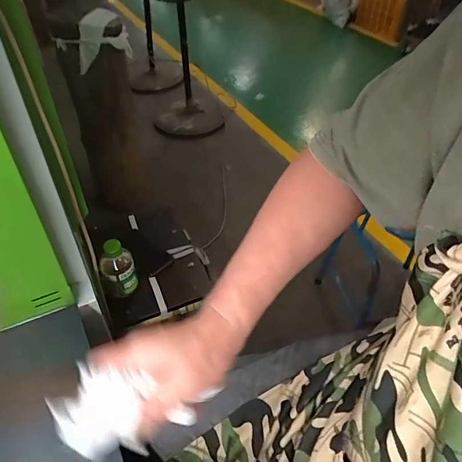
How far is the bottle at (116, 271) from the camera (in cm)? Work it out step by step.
Endpoints: (110, 239), (124, 297)
Real span ≈ 13.3 cm
Span in the image = sqrt((124 - 110)^2 + (297 - 239)^2) = 60 px
Focal length ≈ 410 px
Depth = focal length * real span / span in the image = 410 * 13.3 / 60 = 90.9 cm
